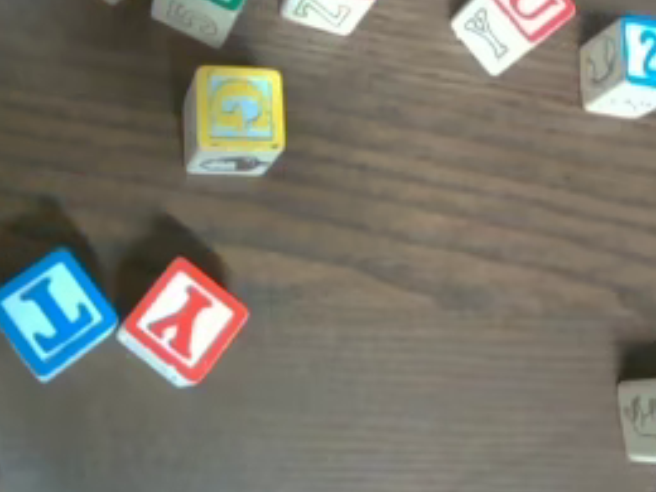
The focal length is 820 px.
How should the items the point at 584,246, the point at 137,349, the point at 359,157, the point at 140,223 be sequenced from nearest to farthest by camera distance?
the point at 137,349
the point at 140,223
the point at 359,157
the point at 584,246

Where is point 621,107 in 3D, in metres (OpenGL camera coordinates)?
(0.123, 0.059, -0.356)

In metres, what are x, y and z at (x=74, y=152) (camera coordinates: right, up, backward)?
(-0.092, 0.034, -0.287)

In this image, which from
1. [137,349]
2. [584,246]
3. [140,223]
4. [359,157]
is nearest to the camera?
[137,349]

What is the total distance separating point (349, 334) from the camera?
0.306 metres

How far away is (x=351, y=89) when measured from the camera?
32.7cm

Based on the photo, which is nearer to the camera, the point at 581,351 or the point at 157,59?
the point at 157,59

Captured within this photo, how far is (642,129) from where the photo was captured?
368mm

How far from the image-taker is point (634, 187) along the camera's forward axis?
0.360 meters

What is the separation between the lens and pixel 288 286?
0.302 m

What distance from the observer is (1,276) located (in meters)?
0.271

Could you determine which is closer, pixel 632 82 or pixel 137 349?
pixel 137 349

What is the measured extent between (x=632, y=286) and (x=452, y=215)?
8.3 cm

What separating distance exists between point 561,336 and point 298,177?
0.122 metres

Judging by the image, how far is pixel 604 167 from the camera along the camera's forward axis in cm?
35.7

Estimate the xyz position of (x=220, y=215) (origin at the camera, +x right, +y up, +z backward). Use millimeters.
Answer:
(-40, 11, -300)

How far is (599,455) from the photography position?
1.079 ft

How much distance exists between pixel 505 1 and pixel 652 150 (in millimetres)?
99

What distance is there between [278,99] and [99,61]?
0.235 feet

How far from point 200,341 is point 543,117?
0.182 meters

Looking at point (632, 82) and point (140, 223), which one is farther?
point (632, 82)

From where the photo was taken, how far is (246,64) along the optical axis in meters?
0.315

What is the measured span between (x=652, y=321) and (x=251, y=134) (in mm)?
187
